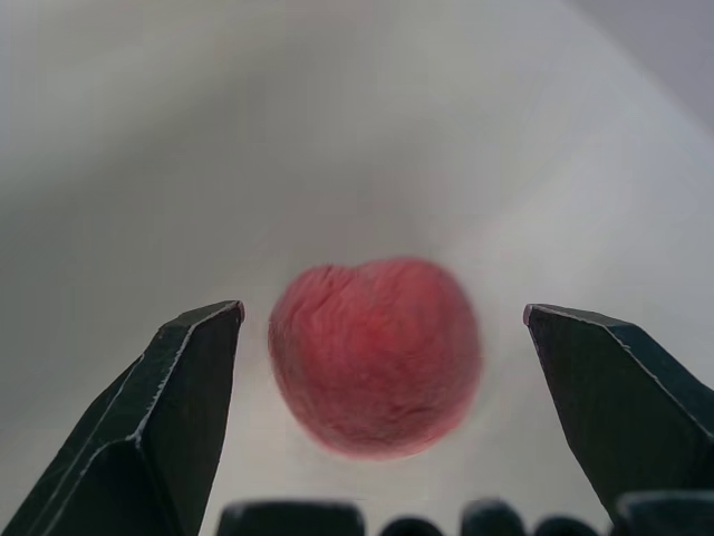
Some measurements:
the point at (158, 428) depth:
0.061 meters.
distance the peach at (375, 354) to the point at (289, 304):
0.026 meters.
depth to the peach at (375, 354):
0.101 meters.
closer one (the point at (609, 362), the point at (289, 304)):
The point at (609, 362).
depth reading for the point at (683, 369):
0.066 meters.
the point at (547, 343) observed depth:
0.094 meters.
